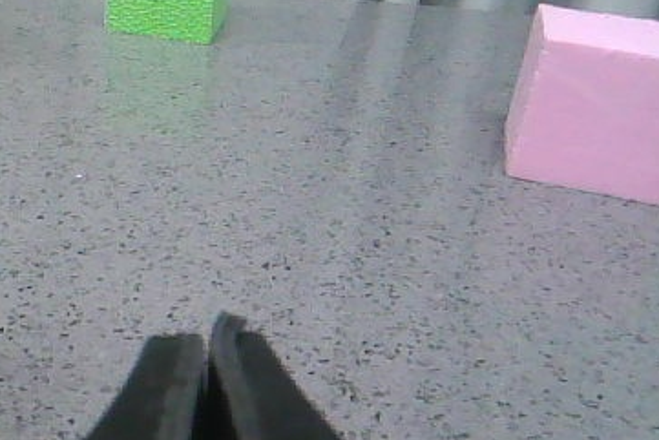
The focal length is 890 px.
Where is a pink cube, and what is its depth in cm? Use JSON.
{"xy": [610, 97], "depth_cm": 34.8}
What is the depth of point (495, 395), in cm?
24.1
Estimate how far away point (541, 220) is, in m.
0.339
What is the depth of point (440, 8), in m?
0.629
